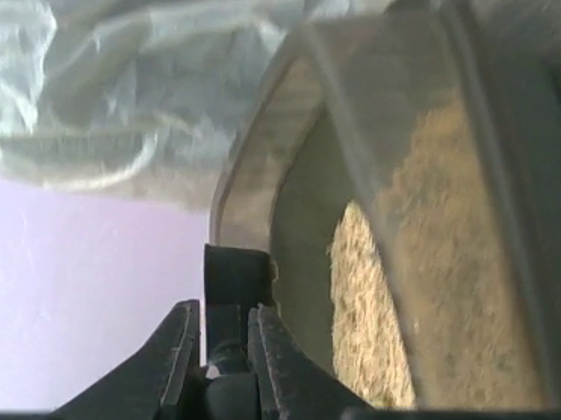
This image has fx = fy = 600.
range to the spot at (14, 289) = 0.843 m
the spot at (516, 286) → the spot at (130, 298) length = 0.770 m
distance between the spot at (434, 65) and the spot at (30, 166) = 0.328 m
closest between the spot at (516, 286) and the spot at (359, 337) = the spot at (516, 286)
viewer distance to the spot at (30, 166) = 0.444 m
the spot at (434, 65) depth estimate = 0.233 m
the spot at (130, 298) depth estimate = 0.887 m
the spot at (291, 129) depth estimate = 0.369 m
